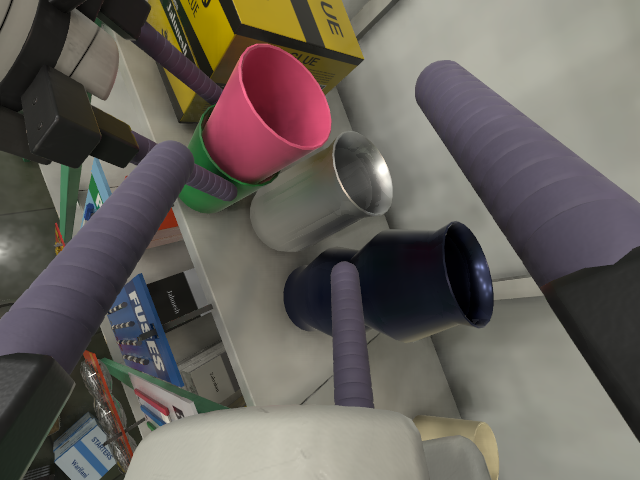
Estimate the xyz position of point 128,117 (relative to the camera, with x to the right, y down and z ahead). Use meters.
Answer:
(-0.556, -0.356, 0.838)

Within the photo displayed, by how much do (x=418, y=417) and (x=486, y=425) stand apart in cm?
9.7

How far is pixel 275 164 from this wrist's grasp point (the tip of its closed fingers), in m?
0.095

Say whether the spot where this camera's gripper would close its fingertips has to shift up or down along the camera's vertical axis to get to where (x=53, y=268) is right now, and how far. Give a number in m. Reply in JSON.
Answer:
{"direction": "down", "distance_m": 0.034}

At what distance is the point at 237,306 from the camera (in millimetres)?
319

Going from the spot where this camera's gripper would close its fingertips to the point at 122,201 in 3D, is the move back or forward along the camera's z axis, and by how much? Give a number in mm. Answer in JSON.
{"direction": "back", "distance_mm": 51}

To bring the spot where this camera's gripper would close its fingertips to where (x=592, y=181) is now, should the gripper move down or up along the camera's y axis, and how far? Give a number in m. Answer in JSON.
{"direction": "down", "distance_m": 0.019}

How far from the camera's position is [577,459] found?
45.4 cm

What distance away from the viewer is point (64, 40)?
0.469 ft

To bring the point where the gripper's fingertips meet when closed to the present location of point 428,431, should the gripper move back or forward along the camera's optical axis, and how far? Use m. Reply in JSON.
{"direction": "forward", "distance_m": 0.293}

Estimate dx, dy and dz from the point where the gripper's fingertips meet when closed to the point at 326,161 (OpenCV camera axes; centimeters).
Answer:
(0.8, -4.4, 12.4)

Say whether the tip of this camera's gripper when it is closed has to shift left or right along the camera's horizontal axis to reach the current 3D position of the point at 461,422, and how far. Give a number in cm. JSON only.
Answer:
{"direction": "right", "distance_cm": 20.6}

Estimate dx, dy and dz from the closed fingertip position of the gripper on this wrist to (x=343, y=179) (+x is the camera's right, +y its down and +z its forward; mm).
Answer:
(30, -45, 210)

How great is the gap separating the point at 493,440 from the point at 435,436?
0.085m

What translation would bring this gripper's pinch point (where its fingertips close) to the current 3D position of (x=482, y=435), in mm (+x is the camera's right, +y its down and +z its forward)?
(243, 318, 291)

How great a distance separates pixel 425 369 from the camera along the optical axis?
520 mm

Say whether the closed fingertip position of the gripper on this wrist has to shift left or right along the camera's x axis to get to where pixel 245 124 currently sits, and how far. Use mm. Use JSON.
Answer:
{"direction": "left", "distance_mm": 48}

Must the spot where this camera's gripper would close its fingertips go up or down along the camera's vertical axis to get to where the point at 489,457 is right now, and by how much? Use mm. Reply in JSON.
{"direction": "down", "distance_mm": 343}

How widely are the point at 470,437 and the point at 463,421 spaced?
3.3cm

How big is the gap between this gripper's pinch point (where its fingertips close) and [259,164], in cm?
9.9
